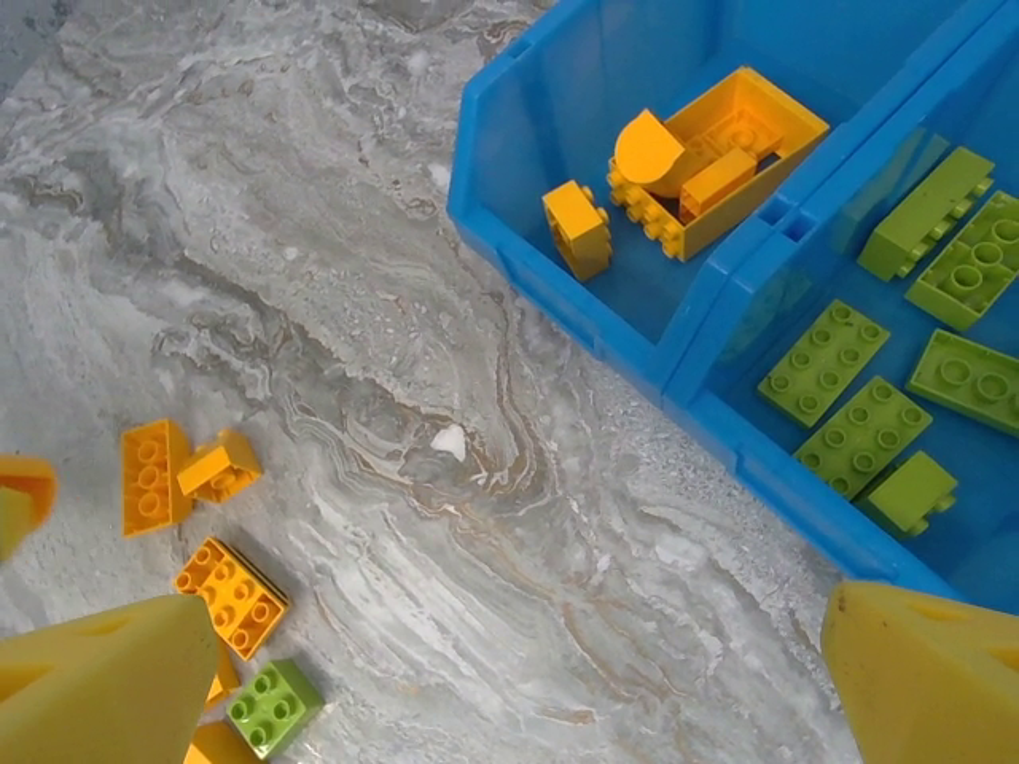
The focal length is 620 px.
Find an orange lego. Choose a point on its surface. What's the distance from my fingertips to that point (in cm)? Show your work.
Where the fingertips would meet: pixel (518, 618), depth ≈ 9.3 cm
Orange lego: pixel (225, 465), depth ≈ 33.6 cm
Ahead = object depth - fingertip depth = 33.6 - 9.3 = 24.3 cm
Right of the fingertips ≈ -15.7 cm
Down from the fingertips ≈ 1.0 cm
Straight-line distance = √(ahead² + right² + down²) = √(24.3² + (-15.7)² + 1.0²) = 28.9 cm
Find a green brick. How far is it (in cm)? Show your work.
Position in the image: (839, 343)
Opposite edges: (782, 409), (863, 315)
Apparent span = √((863 - 782)² + (409 - 315)²) = 124 px
Real span ≈ 6.4 cm
Distance from the camera = focal length · real span / apparent span = 620 · 6.4 / 124 = 32.0 cm
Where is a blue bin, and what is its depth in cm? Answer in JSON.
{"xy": [882, 175], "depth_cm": 24.9}
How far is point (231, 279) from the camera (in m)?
0.420
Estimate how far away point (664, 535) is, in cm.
30.7
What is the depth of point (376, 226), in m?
0.409
